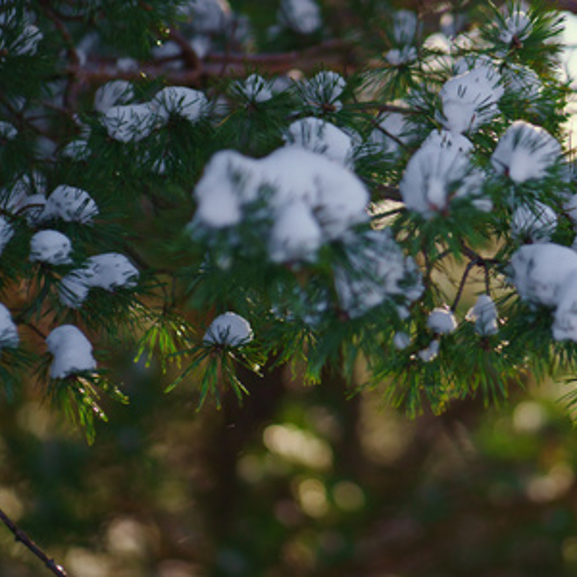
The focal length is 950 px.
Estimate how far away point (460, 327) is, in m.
0.96
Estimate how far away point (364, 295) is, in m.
0.81
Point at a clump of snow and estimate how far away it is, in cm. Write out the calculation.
Location: (283, 199)
Edges: (197, 187), (366, 210)
Span in the image = √((366 − 197)² + (210 − 187)²) = 171 px
Actual span ≈ 13.0 cm
Depth = focal length × actual span / span in the image = 950 × 13.0 / 171 = 72.2 cm
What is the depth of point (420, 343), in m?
0.97
